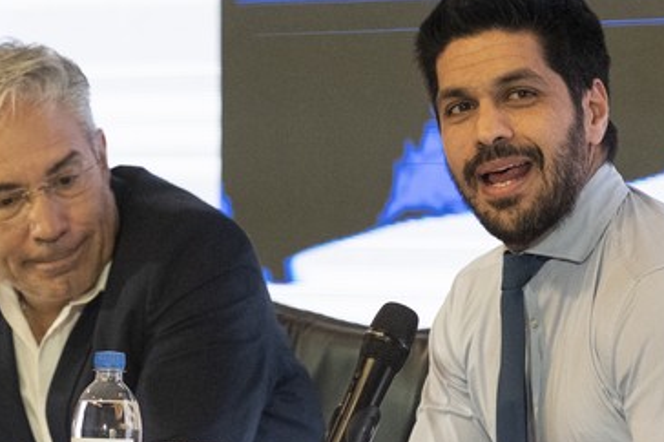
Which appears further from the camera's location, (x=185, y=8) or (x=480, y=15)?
(x=185, y=8)

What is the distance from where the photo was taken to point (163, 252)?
5475 millimetres

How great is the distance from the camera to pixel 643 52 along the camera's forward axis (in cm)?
712

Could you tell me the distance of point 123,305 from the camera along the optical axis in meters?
5.41

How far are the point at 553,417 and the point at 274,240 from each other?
9.47ft

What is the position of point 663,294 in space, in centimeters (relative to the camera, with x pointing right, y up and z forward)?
(44, -10, 453)

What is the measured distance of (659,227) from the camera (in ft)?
15.7

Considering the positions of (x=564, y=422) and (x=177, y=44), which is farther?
(x=177, y=44)

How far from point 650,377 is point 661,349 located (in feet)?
0.13

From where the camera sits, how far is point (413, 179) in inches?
294

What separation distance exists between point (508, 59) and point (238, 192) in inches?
106

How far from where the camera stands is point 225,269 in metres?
5.49

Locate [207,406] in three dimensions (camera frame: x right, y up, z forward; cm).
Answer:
(-19, -28, 520)

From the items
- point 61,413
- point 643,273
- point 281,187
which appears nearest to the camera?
point 643,273

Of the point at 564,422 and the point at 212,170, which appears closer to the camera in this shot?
the point at 564,422

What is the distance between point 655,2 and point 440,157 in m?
0.63

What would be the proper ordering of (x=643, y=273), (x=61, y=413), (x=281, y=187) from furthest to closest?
1. (x=281, y=187)
2. (x=61, y=413)
3. (x=643, y=273)

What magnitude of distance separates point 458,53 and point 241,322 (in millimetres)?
604

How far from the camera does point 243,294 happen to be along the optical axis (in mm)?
5497

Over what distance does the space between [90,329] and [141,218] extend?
21 centimetres

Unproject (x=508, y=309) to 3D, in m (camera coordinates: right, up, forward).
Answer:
(0.25, -0.13, 4.91)

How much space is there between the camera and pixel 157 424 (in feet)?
16.9

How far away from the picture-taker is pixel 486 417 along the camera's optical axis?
5142mm
